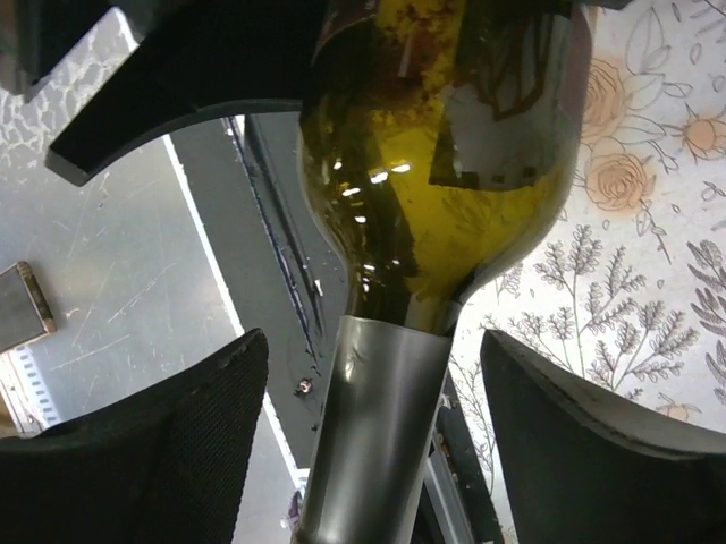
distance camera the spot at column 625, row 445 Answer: approx. 6.3 centimeters
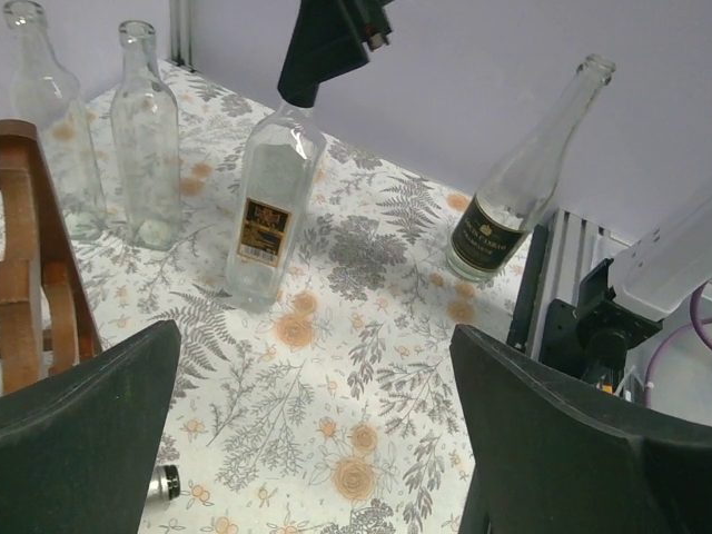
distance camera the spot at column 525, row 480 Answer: approx. 9.9 centimeters
